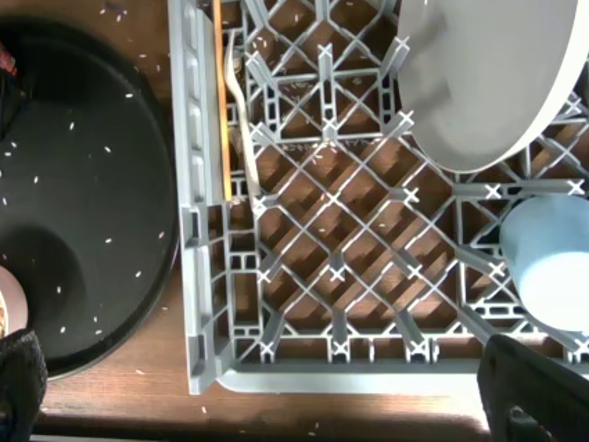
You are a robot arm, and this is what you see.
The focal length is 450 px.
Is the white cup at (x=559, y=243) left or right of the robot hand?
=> Measured against the claw, the white cup at (x=559, y=243) lies right.
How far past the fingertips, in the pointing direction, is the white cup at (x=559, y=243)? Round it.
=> In the pointing direction, the distance still to close between the jaws and the white cup at (x=559, y=243) is 18 cm.
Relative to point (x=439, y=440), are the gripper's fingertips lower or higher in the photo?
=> In the photo, the gripper's fingertips appear higher than point (x=439, y=440).
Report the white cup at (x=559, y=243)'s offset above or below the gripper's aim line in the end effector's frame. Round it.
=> The up/down offset of the white cup at (x=559, y=243) from the tool axis, in the gripper's own frame, is 8 cm down.
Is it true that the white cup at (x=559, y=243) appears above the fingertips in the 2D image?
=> Yes.
